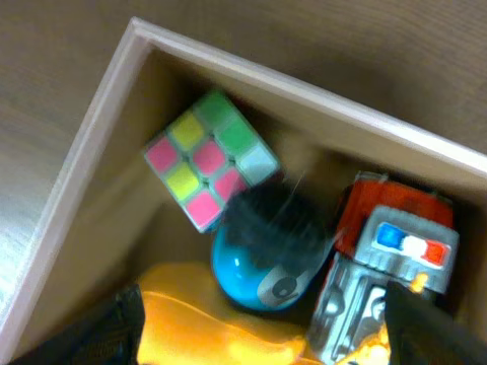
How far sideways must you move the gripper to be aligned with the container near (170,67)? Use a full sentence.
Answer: I need to move sideways to line up with the container near (170,67), and the move is 0.046m left.
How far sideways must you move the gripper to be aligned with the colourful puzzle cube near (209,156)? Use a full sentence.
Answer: I need to move sideways to line up with the colourful puzzle cube near (209,156), and the move is 0.027m left.
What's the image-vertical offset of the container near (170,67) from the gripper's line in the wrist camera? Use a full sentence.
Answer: To bring the jaws onto the container near (170,67) vertically in the wrist view, the gripper should travel 0.053m up.
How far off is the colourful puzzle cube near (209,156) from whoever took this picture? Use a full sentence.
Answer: As far as I can tell, the colourful puzzle cube near (209,156) is 0.190m from the camera.
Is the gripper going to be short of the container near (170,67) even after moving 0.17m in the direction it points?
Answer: No.
